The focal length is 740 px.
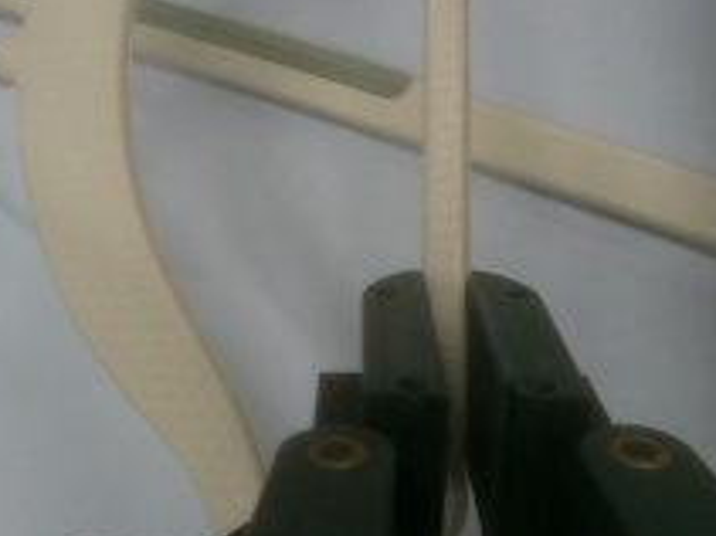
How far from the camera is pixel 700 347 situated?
121 mm

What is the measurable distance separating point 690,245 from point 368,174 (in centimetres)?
6.0

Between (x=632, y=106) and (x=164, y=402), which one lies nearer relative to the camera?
(x=164, y=402)

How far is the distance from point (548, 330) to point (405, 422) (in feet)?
0.066

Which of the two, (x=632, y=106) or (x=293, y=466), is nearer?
(x=293, y=466)

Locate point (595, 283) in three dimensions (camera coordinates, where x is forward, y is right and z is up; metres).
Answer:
(0.128, 0.042, -0.003)

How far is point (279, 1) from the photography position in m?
0.157

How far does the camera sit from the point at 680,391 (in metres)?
0.121

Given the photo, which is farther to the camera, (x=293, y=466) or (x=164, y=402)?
(x=164, y=402)

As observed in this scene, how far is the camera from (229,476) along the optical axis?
0.287 ft

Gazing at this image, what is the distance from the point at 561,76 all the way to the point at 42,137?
0.297 feet

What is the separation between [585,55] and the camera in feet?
0.448

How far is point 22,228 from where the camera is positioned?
16.6cm

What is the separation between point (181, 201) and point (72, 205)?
6.0 cm

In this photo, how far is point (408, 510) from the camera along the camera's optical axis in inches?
2.97

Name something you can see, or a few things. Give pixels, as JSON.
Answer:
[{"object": "cream hanger", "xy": [446, 130]}]

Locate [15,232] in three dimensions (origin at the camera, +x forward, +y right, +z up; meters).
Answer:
(0.167, -0.077, 0.008)

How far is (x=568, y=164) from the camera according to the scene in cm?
13.3
